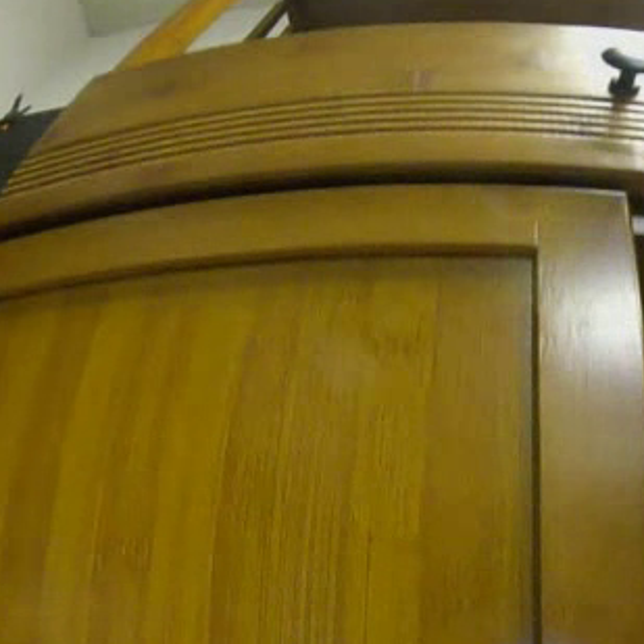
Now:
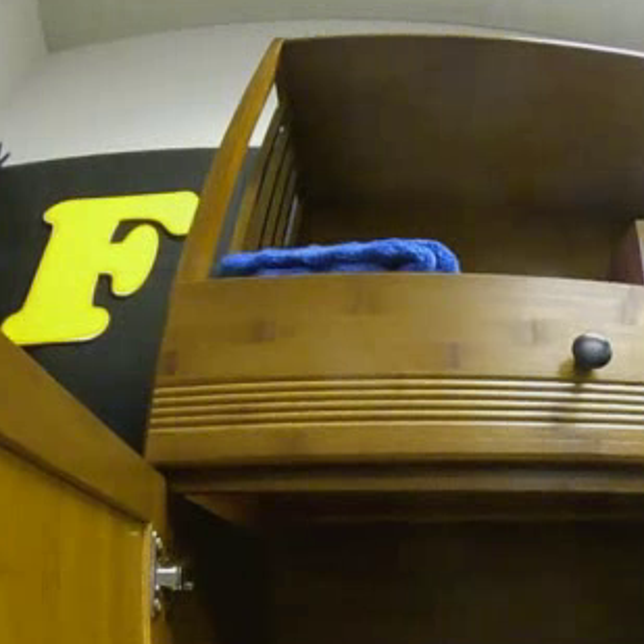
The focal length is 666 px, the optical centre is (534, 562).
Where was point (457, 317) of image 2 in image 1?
[434, 48]
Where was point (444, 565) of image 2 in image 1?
hidden
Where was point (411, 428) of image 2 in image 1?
[337, 142]
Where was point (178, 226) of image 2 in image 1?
hidden
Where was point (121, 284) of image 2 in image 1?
hidden
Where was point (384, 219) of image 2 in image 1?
hidden
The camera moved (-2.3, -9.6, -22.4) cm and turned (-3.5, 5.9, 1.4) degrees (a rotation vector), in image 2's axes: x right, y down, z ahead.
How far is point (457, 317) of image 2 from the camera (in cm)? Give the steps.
Match in image 1: (434, 48)
Lens distortion: too large to triangulate
Depth ≈ 42.2 cm
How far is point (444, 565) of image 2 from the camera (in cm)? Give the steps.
Match in image 1: hidden, so can't triangulate
Depth ≈ 79.8 cm
